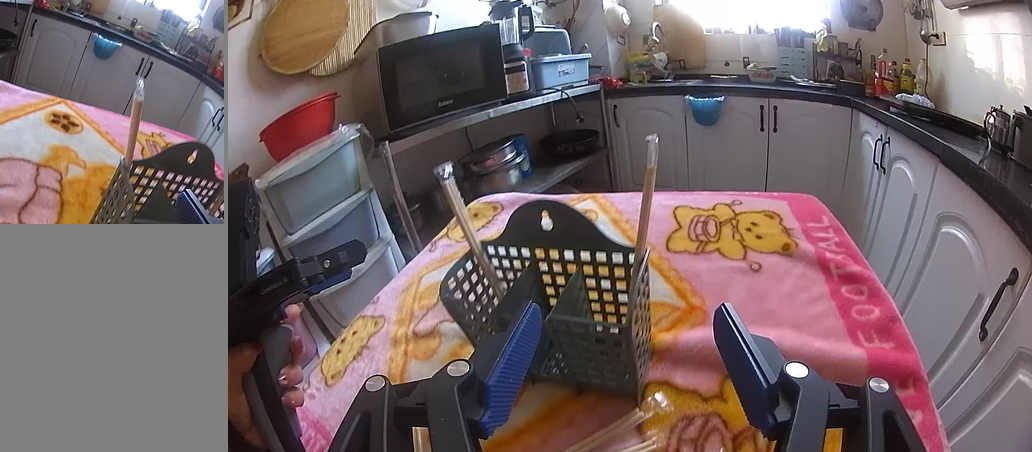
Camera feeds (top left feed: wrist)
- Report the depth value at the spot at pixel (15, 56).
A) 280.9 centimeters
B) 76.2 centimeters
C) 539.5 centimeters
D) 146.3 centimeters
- D
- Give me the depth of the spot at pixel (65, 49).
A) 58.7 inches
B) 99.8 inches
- A
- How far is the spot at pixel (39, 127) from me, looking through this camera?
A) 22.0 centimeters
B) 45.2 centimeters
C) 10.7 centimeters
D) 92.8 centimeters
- B
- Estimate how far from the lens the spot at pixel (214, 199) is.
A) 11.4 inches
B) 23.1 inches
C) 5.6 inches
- A
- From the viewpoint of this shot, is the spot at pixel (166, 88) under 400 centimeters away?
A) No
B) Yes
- B
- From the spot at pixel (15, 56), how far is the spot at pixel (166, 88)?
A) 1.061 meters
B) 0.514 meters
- A
